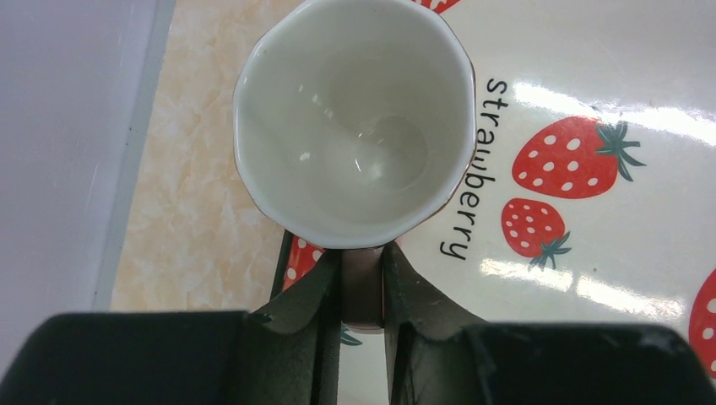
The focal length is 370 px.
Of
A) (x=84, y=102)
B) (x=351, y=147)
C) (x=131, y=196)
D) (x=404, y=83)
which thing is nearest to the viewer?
(x=404, y=83)

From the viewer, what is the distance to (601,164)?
199 millimetres

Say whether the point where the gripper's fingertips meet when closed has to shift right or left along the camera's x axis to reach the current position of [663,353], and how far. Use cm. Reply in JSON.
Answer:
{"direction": "right", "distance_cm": 2.6}

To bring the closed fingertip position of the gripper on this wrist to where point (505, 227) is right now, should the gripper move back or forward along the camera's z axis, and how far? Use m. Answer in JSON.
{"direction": "forward", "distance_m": 0.062}

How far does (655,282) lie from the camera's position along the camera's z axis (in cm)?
19.2

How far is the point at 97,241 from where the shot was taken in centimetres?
28.5

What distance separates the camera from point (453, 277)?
218mm

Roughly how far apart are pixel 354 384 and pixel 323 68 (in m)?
0.197

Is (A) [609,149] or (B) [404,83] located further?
(A) [609,149]

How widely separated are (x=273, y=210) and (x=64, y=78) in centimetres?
24.1

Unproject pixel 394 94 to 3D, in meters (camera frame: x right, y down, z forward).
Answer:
(0.010, -0.035, 0.119)

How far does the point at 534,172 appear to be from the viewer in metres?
0.207

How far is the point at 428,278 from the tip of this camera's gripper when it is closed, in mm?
86

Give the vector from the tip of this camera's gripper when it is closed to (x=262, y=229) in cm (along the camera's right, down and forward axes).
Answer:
(-7.0, 0.0, 10.3)

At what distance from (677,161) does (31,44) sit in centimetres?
37.7

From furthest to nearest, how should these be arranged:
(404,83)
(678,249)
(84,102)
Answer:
(84,102), (678,249), (404,83)

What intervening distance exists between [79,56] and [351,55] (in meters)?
0.240

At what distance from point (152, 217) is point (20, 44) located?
12.9cm

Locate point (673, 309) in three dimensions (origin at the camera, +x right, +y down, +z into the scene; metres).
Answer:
(0.163, 0.056, 0.190)

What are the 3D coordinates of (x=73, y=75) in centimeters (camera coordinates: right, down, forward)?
(-19.7, -8.6, 24.5)

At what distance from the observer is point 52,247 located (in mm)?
260

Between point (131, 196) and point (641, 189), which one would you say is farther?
point (131, 196)

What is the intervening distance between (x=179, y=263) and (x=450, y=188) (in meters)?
0.242

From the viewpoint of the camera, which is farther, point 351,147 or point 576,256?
point 576,256

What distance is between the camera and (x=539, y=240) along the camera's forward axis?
0.207m

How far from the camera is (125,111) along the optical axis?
0.281 meters

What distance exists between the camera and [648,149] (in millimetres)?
193
